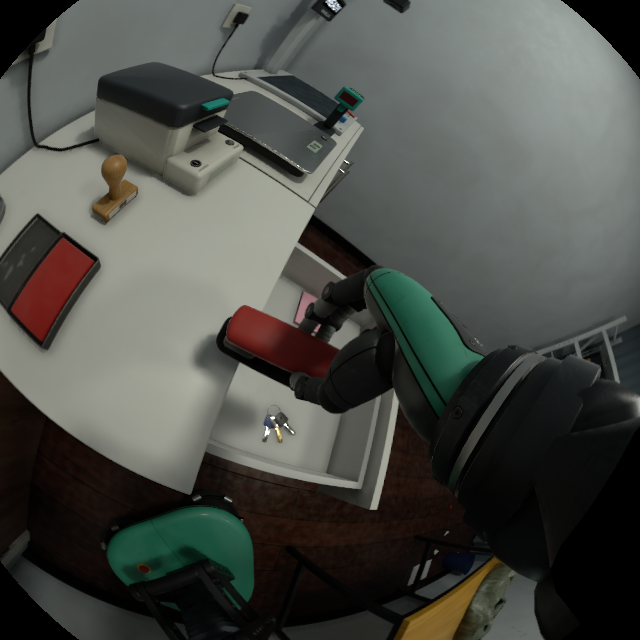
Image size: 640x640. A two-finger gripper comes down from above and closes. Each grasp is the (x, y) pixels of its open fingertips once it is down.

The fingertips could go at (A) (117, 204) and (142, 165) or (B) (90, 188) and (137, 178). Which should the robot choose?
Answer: B

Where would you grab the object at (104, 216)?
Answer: [[95, 175], [135, 181]]

